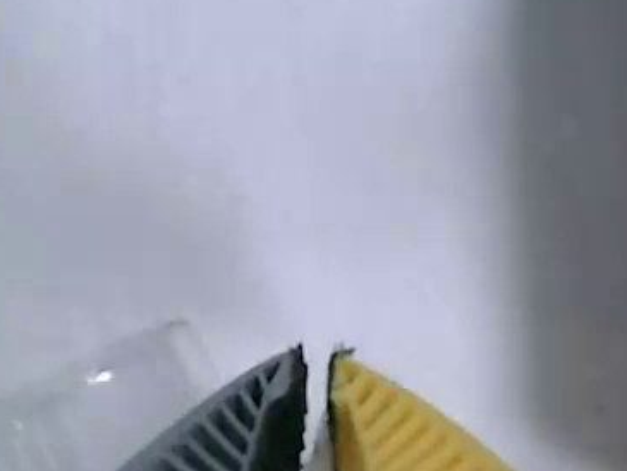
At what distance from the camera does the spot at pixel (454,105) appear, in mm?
About 154 millimetres.

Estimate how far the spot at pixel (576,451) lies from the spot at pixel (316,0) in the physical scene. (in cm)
Looks like 10.5 centimetres.

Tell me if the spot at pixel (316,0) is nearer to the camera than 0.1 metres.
No.

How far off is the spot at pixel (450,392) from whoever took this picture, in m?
Maybe 0.158 metres.

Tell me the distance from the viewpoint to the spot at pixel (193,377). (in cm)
16.7 centimetres or so.

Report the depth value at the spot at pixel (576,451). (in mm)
Roughly 155 millimetres from the viewpoint.

